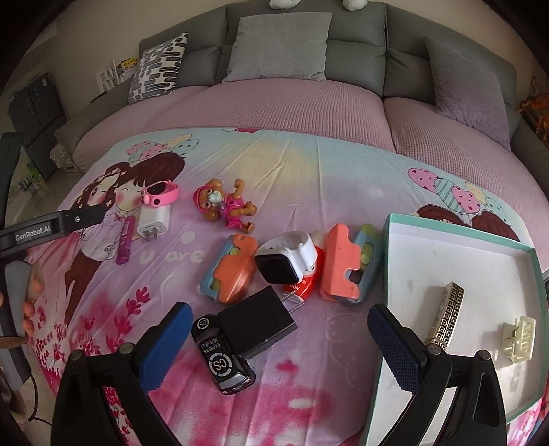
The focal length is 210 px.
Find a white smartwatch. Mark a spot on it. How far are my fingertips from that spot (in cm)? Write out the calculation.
Where the fingertips would meet: at (280, 300), depth ≈ 12.9 cm
White smartwatch: at (283, 259), depth ≈ 15.8 cm
Ahead = object depth - fingertip depth = 15.8 - 12.9 = 2.9 cm
Right of the fingertips ≈ 0.3 cm
Down from the fingertips ≈ -2.4 cm
Distance = √(ahead² + right² + down²) = √(2.9² + 0.3² + (-2.4)²) = 3.8 cm
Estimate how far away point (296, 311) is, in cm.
17.8
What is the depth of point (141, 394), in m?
0.04
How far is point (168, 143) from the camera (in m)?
0.37
